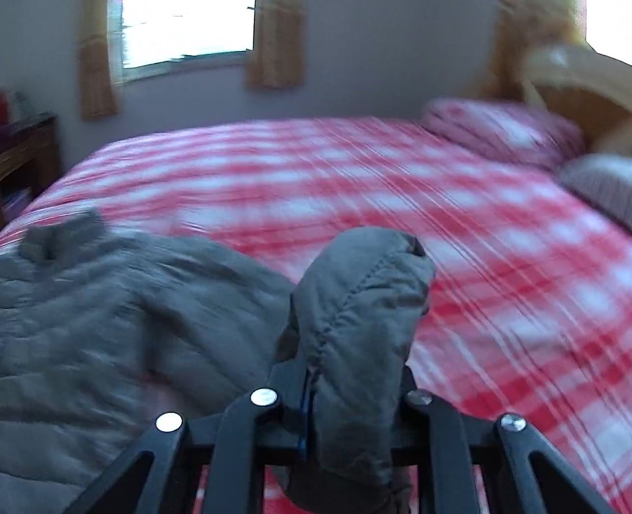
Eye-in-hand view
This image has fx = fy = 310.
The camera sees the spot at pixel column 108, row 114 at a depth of 64.6 in.
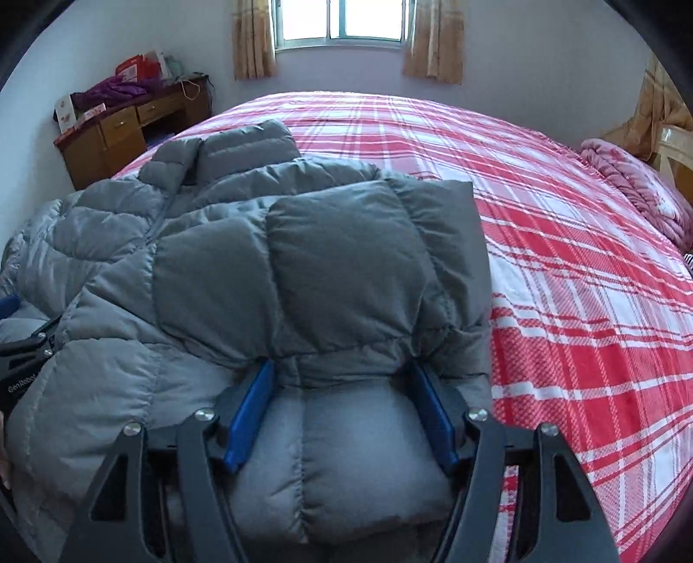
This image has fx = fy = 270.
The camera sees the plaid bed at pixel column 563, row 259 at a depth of 7.0 in.
